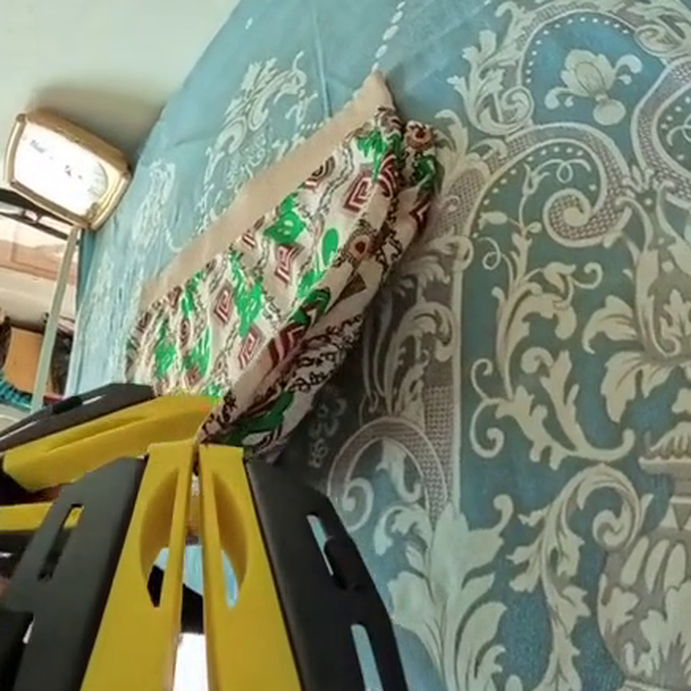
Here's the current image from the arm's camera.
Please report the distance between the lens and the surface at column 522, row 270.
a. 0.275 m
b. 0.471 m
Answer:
a
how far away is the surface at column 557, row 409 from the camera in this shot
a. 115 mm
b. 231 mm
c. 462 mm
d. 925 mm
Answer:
b
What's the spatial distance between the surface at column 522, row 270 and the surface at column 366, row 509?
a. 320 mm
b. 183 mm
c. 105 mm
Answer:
b
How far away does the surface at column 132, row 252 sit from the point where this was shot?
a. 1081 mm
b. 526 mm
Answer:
a
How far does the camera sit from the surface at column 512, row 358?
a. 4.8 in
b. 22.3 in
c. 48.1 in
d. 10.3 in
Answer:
d
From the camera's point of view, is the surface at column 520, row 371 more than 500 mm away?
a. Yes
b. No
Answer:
b
